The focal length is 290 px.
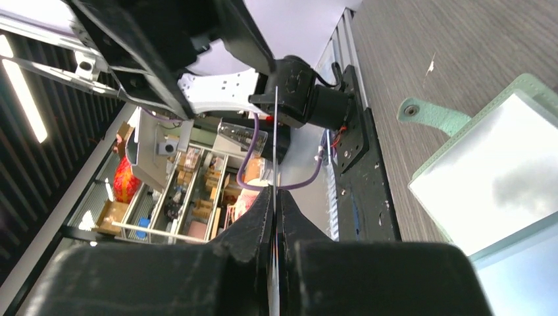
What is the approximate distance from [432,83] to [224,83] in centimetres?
30.0

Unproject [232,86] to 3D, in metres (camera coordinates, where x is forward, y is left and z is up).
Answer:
(0.443, 0.075, 0.113)

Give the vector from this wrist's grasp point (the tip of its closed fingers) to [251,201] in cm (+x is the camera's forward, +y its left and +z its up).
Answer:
(153.4, 16.8, -23.5)

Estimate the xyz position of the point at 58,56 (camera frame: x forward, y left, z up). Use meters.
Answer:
(3.015, 2.383, 1.095)

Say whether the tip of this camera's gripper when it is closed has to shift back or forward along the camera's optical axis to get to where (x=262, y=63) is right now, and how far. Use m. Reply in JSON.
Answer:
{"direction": "forward", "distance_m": 0.029}

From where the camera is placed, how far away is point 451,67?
262 millimetres

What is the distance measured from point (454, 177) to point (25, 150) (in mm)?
4028

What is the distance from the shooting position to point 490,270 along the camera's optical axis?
0.176m

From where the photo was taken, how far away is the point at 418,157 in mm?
275

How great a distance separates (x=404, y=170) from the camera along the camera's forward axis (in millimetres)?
290

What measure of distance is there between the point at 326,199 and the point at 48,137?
396.1 centimetres

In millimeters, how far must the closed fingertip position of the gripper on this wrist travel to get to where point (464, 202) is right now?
127

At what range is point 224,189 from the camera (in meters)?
4.380

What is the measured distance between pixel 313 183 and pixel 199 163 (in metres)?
4.165

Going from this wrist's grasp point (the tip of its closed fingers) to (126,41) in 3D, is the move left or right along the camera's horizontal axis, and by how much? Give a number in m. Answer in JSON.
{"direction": "left", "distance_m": 0.082}

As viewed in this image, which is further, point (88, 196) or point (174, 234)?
point (88, 196)

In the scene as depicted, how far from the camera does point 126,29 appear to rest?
0.510ft

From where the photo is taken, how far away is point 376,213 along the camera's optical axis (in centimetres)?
31.7

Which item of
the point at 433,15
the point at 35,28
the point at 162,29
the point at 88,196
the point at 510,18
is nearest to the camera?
the point at 162,29

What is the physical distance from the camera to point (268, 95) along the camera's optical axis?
1.296 ft

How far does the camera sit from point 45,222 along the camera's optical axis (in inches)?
135.28

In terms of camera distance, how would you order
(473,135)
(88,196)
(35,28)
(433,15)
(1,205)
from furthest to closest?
(88,196), (1,205), (35,28), (433,15), (473,135)

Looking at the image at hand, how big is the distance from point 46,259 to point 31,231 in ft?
1.220

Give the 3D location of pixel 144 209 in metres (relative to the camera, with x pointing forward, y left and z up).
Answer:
(3.658, 1.760, -0.652)

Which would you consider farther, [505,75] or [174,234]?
[174,234]

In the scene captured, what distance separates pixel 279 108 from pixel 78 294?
374 mm
